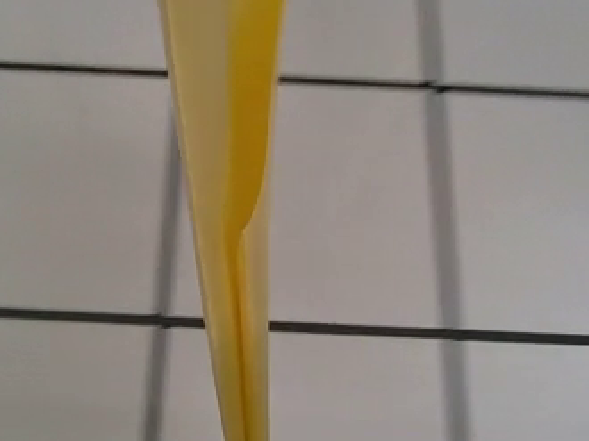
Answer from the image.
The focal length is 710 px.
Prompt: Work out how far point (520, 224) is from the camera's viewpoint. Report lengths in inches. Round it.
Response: Estimated at 10 inches.

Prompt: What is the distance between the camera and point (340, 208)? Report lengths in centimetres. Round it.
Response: It's 26 centimetres away.

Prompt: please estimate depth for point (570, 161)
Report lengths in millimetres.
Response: Point (570, 161) sits about 277 millimetres away.

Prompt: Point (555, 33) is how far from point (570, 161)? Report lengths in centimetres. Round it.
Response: Around 6 centimetres, point to point.

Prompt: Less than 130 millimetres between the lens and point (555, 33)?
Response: No

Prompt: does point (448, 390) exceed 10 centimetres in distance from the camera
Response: Yes

